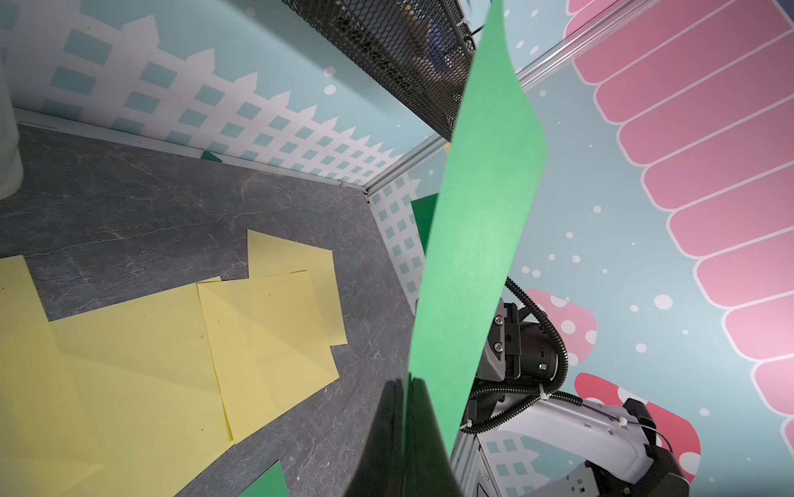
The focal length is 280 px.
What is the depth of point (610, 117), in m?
0.642
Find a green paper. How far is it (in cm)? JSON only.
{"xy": [274, 478], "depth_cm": 34.7}
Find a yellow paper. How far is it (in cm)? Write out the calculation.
Pixel: (269, 342)
Edge pixels: (214, 364), (324, 333)
Size in pixels = sqrt((324 - 214)**2 + (364 - 333)**2) = 114 px
True size ~ 17.7 cm
Distance from the camera = focal length * true size / size in pixels = 280 * 17.7 / 114 = 43.5 cm
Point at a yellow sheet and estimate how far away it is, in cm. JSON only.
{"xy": [136, 346], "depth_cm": 29.3}
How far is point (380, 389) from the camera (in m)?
0.567
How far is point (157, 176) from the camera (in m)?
0.379
